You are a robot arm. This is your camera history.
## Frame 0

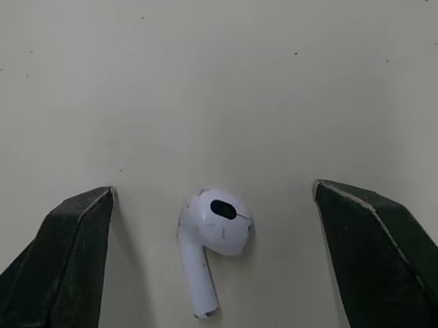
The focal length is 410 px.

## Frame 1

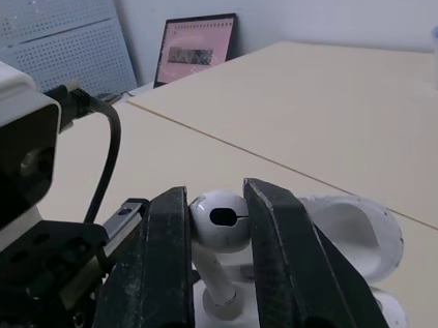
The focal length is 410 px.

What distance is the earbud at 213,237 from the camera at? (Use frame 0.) 9.8 cm
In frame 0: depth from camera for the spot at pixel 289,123 10.5 cm
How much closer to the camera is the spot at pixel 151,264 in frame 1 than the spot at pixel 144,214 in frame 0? 3.4 cm
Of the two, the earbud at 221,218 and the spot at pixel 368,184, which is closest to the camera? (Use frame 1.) the earbud at 221,218
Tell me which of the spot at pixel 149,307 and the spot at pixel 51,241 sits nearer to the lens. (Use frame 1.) the spot at pixel 149,307
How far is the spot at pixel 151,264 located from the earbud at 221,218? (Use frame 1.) 3.1 cm
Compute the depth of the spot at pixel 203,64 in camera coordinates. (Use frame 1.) 100.6 cm
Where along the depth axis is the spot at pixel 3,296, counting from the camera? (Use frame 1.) 11.0 cm
